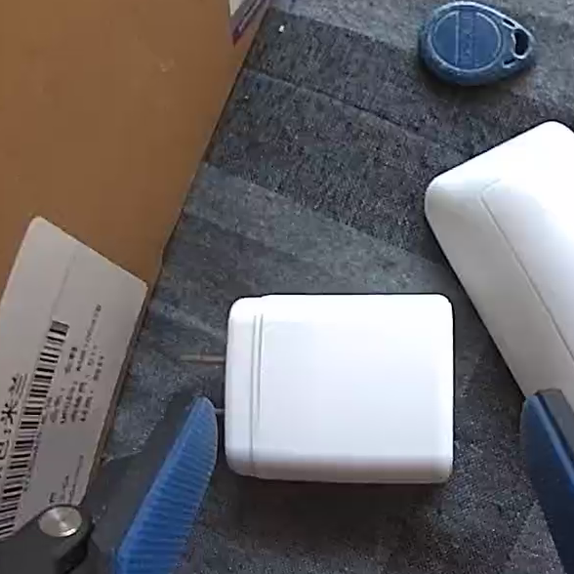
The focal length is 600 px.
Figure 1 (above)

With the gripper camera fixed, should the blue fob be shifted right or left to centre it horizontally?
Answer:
Left.
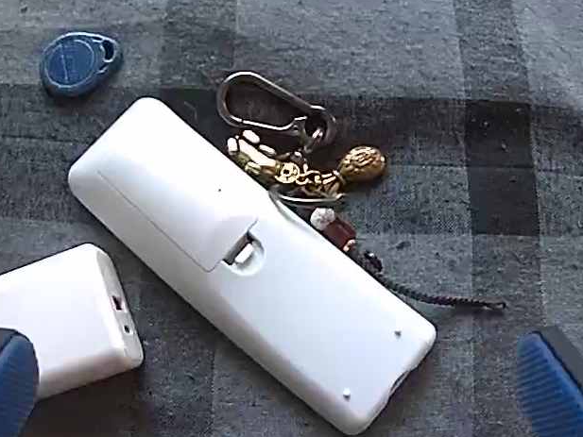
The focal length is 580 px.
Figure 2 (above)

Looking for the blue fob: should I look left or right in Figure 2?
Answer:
Left.
